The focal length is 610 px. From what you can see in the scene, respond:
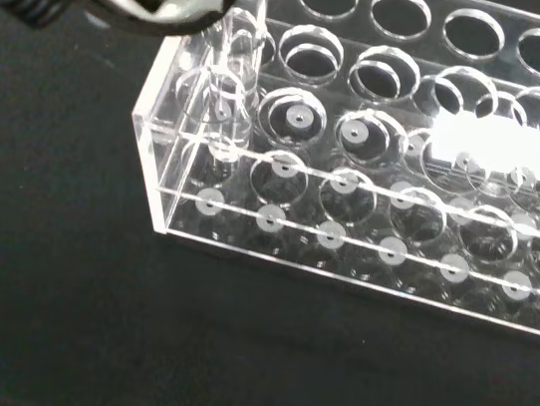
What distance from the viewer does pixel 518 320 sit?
226mm

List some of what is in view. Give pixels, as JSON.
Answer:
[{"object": "rack", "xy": [379, 173]}]

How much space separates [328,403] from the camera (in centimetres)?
20.9

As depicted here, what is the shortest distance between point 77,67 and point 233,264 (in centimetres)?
11.0

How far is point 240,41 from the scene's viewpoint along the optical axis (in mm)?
191

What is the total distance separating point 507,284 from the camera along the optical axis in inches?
9.05

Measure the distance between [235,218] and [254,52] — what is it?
68mm

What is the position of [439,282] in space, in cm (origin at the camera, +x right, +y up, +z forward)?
(6.4, -3.0, 23.0)

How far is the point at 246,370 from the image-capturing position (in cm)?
21.1

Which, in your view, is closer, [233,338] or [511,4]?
[233,338]

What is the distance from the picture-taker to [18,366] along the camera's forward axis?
206 mm

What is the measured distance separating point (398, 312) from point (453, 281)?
0.082 ft

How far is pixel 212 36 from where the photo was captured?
7.40 inches

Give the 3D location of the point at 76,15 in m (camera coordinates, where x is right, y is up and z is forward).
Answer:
(-0.085, 0.083, 0.274)

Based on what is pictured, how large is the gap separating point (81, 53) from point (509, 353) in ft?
0.69

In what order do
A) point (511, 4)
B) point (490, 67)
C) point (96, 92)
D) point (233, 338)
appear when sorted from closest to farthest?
point (490, 67)
point (233, 338)
point (96, 92)
point (511, 4)

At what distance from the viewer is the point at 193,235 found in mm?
231

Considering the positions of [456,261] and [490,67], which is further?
[456,261]
